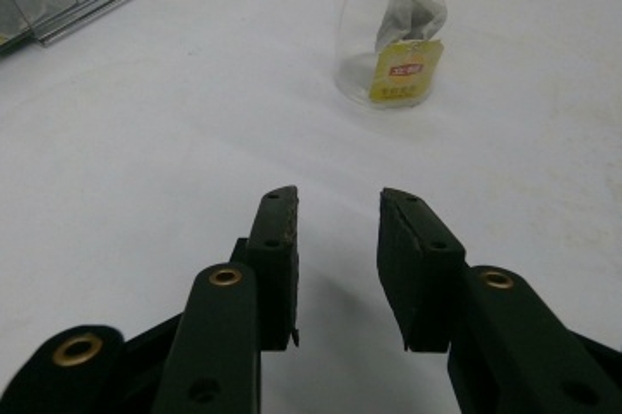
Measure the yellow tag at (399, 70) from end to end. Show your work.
True size ≈ 2.6 cm
Endpoints: (375, 70), (434, 70)
Apparent size = 434 - 375 = 59 px
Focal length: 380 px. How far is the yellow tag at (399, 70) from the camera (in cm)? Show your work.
Distance = focal length * true size / apparent size = 380 * 2.6 / 59 = 16.7 cm
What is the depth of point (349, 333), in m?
0.114
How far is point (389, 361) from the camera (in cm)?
10.9
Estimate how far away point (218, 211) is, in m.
0.140
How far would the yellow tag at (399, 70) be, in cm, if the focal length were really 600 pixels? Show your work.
Distance = focal length * true size / apparent size = 600 * 2.6 / 59 = 26.4 cm
